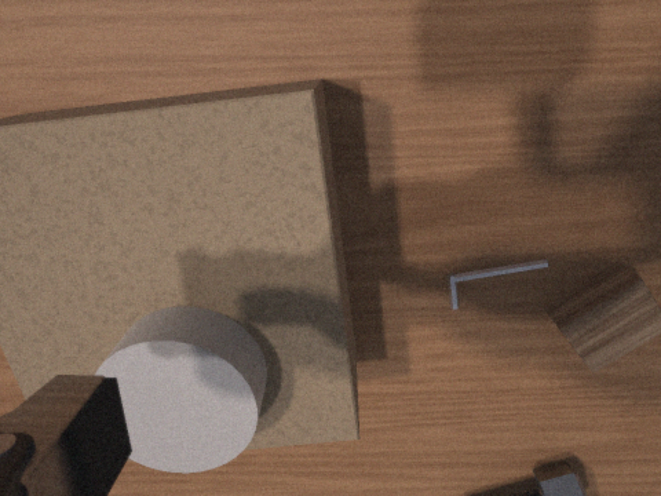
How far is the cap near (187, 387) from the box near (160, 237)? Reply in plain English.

Approximately 0.045 metres.

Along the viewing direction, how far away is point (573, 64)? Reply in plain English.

Around 0.175 metres.

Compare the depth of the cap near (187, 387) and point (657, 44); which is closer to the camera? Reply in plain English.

Closer: the cap near (187, 387)

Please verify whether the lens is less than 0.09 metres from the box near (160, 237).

No.

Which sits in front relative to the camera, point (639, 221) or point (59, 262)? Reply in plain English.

Looks like point (59, 262).

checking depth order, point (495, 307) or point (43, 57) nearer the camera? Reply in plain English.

It looks like point (43, 57) is nearer.

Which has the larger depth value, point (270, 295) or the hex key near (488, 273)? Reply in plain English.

The hex key near (488, 273), by depth.

